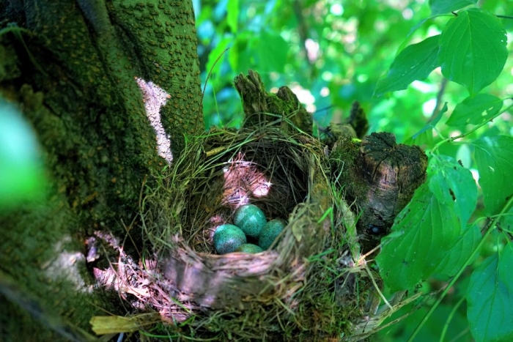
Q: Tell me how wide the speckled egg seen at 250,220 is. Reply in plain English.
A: The speckled egg seen at 250,220 is approximately 2.1 centimeters in width.
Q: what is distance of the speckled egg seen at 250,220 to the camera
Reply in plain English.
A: The speckled egg seen at 250,220 lies at roughly 40.3 centimeters from the camera.
